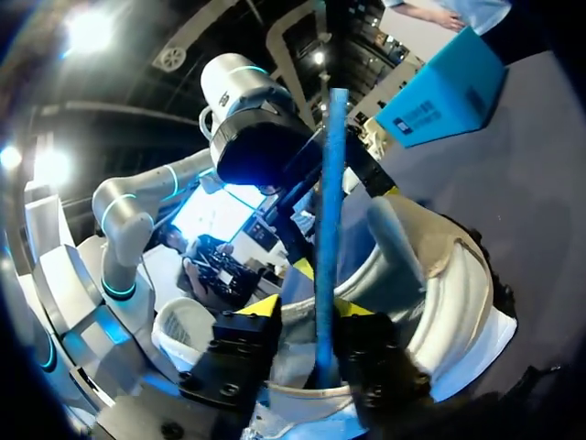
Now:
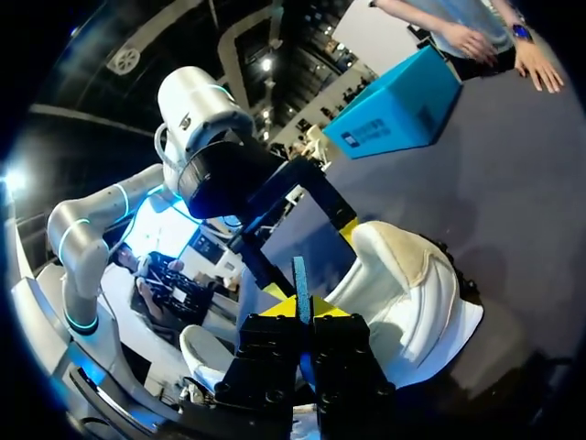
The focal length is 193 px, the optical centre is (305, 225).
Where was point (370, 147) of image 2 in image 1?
[423, 133]
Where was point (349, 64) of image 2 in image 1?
[401, 57]
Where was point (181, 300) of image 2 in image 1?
[227, 282]
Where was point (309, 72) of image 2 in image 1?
[363, 65]
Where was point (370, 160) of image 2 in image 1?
[422, 148]
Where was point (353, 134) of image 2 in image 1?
[405, 119]
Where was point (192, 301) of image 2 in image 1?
[238, 284]
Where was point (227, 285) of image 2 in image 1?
[278, 273]
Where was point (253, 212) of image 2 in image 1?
[289, 182]
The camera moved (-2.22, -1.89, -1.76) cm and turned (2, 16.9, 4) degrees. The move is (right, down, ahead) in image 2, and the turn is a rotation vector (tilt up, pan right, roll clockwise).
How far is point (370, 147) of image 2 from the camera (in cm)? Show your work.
In image 1: (423, 133)
Lens distortion: too large to triangulate
Estimated depth ≈ 47.2 cm
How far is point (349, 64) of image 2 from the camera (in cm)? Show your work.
In image 1: (401, 57)
Lens distortion: too large to triangulate
Estimated depth ≈ 503.2 cm
